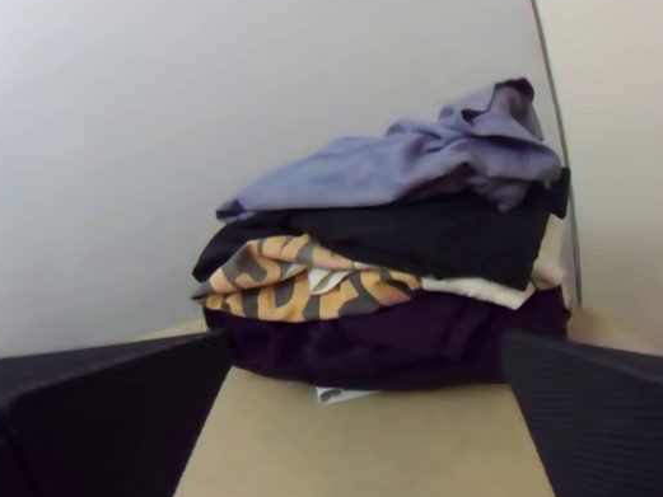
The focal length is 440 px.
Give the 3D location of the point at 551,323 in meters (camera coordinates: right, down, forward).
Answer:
(0.146, 0.052, 0.263)

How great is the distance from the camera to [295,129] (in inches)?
25.31

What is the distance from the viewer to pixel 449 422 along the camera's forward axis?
278 mm

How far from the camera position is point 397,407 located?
0.31 metres

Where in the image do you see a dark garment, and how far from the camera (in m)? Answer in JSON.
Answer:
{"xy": [369, 341], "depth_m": 0.311}

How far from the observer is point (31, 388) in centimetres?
4.7

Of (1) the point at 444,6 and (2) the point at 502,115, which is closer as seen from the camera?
(2) the point at 502,115

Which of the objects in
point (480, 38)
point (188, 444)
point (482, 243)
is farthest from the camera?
point (480, 38)

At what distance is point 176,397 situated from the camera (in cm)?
7.9

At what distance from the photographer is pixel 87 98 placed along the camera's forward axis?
576mm

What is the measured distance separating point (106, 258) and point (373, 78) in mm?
516

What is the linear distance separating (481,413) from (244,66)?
1.833ft

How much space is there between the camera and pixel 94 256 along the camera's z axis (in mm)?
644

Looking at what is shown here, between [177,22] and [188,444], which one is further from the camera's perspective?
[177,22]

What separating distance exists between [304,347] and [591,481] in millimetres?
296

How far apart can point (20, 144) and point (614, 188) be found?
1105 millimetres

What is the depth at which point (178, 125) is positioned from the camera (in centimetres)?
61.3

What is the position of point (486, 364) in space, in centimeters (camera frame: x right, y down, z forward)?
(10.2, 7.8, 27.2)
